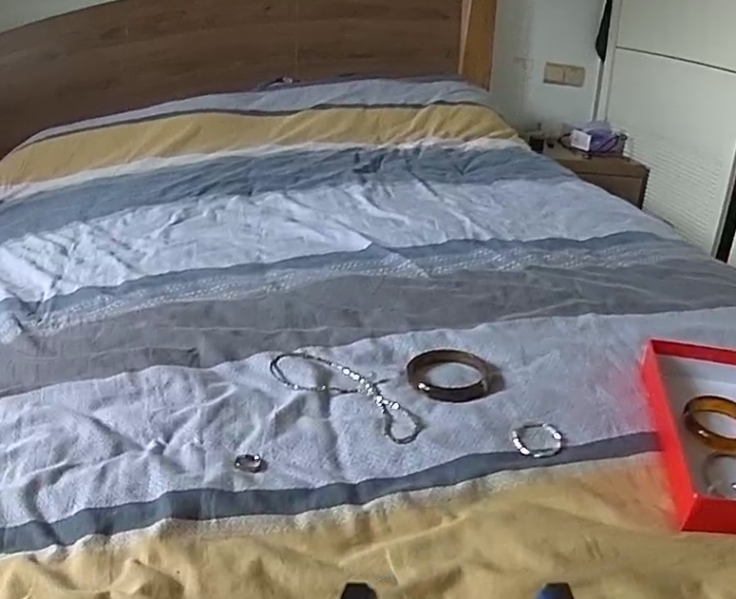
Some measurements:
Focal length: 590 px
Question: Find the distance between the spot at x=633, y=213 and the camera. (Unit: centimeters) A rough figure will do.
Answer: The spot at x=633, y=213 appears at a camera distance of 99 cm.

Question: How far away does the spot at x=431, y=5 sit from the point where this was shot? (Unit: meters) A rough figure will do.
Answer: The spot at x=431, y=5 lies at roughly 1.81 m from the camera.

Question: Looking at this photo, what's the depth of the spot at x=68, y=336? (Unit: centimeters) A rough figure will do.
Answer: In camera coordinates, the spot at x=68, y=336 has a depth of 61 cm.

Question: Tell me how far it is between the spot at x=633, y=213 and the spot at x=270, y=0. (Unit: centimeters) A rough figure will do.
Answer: Between the spot at x=633, y=213 and the spot at x=270, y=0, the distance is 136 cm.

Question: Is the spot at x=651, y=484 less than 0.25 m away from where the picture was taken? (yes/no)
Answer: no

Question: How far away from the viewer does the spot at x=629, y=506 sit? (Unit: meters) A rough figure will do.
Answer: From the viewpoint of this photo, the spot at x=629, y=506 is 0.37 m away.

